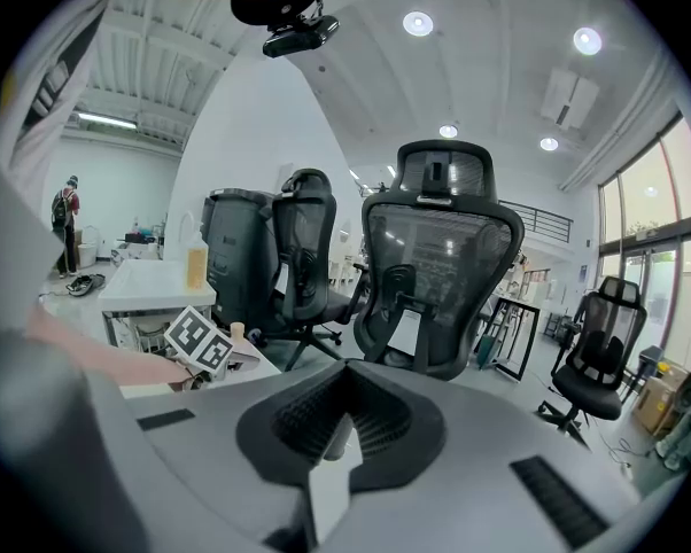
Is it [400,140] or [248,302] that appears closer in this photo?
[248,302]

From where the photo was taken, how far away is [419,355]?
0.541m

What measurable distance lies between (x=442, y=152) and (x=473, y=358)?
212.4 cm

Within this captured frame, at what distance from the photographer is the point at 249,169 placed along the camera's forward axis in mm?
1728

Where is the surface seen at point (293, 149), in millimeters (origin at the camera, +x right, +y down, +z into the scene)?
(-799, -1943, 2237)

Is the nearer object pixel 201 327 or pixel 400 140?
pixel 201 327

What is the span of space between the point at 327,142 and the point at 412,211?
3305 millimetres

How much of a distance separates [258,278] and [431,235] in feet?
3.392

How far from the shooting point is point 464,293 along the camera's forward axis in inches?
19.12

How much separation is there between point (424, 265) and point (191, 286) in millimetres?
905

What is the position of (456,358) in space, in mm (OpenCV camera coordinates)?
(397, 295, 526)

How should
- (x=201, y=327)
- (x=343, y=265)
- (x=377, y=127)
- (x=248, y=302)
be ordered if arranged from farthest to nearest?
(x=377, y=127) > (x=343, y=265) > (x=248, y=302) > (x=201, y=327)

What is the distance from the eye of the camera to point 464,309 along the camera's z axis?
0.500 m

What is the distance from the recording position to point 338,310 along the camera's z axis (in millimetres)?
955

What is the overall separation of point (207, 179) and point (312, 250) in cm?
136.0

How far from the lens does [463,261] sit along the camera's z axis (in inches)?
18.00

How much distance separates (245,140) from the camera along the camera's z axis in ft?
4.863

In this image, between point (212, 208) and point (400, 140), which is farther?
point (400, 140)

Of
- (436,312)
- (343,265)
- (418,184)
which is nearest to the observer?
(418,184)

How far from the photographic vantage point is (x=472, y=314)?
48.8cm

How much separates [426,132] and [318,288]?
628.6 cm

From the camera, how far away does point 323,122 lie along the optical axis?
8.403 ft

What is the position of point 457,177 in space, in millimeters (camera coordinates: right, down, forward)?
(296, -262, 374)
